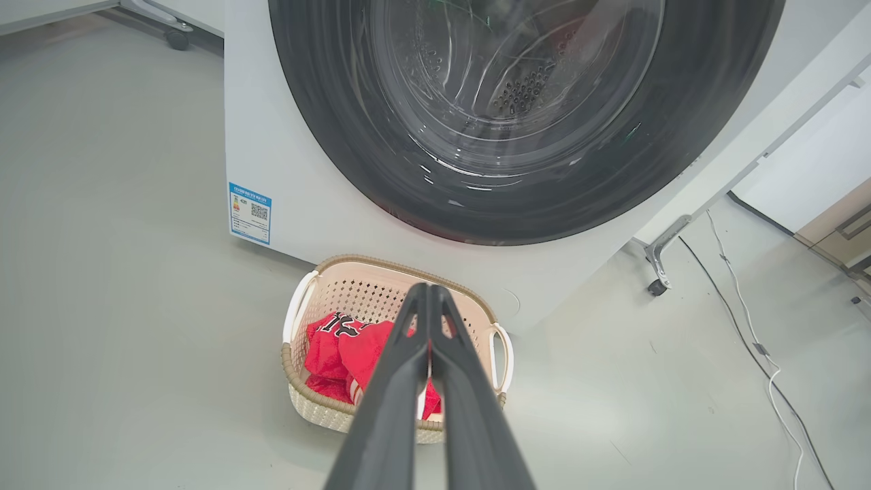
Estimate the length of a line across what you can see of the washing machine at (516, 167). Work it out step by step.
True size ≈ 58.2 cm
Endpoints: (226, 167), (687, 167)
Apparent size = 687 - 226 = 461 px
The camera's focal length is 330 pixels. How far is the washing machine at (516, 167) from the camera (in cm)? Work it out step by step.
Depth = focal length * true size / apparent size = 330 * 58.2 / 461 = 41.7 cm
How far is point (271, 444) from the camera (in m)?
0.398
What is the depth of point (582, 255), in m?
0.497
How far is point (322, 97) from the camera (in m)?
0.361
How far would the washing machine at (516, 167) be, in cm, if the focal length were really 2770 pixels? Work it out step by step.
Depth = focal length * true size / apparent size = 2770 * 58.2 / 461 = 349.7 cm
